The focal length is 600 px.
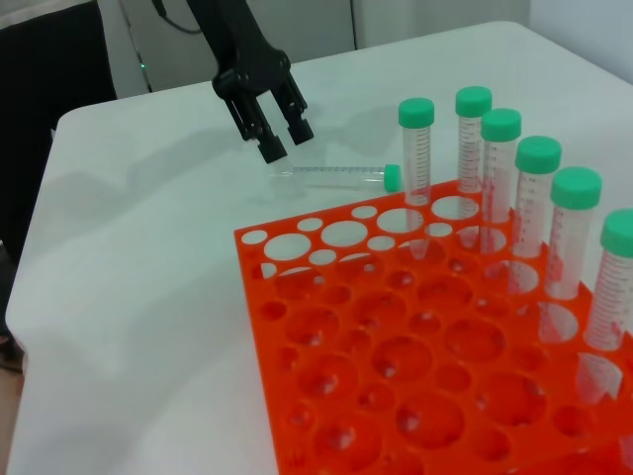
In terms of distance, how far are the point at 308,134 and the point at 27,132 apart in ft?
2.799

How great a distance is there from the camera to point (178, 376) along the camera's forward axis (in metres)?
0.372

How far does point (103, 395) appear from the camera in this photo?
36.7 cm

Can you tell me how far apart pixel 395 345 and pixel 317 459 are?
0.244 feet

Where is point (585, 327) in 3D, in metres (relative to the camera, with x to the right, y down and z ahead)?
(0.122, 0.041, 0.282)

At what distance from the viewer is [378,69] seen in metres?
0.729

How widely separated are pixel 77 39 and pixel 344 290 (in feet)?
3.642

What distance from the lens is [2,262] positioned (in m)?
1.344

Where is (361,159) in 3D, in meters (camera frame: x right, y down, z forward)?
(0.036, -0.075, 0.561)

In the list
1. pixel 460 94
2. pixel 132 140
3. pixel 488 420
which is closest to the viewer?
pixel 488 420

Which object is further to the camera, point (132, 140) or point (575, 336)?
point (132, 140)

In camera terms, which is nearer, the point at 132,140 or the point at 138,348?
the point at 138,348

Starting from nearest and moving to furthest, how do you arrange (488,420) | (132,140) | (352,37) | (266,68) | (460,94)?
(488,420), (460,94), (266,68), (132,140), (352,37)

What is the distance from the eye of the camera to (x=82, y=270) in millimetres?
468

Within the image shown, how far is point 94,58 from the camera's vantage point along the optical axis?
4.183 ft

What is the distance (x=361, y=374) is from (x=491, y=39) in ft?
2.007

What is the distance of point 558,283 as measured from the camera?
29.6 cm

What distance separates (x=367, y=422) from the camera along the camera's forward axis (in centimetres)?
26.4

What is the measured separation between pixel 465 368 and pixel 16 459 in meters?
0.252

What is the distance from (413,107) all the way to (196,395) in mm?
212

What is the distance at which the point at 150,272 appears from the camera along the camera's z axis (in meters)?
0.457

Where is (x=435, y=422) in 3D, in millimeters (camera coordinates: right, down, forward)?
(50, 81, 266)

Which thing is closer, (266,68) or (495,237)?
(495,237)
